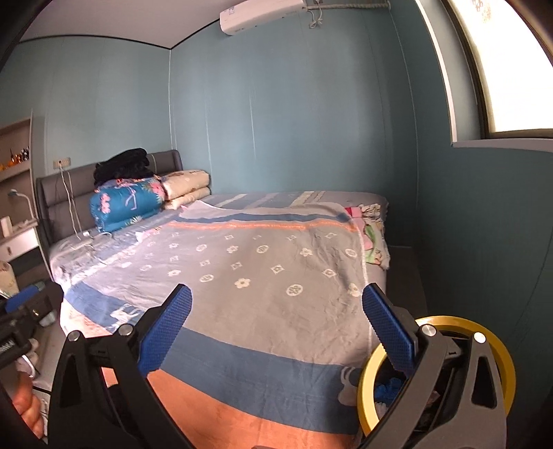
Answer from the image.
Is the spot at pixel (x=416, y=90) in front of the spot at pixel (x=223, y=272), as seen from the camera? (Y/N)

N

Is the spot at pixel (x=337, y=300) in front of the spot at pixel (x=219, y=250), as seen from the camera? (Y/N)

Y

Is the spot at pixel (x=381, y=280) in front of the spot at pixel (x=340, y=68), as seen from the camera? (Y/N)

Y

Could you estimate how far the spot at pixel (x=324, y=97) is from the camera? Roughly is fine.

I'd say 153 cm.

What's the length of the vector from the spot at pixel (x=223, y=272) to the spot at pixel (x=416, y=90)? Roughly is fine.

It's about 167 cm.

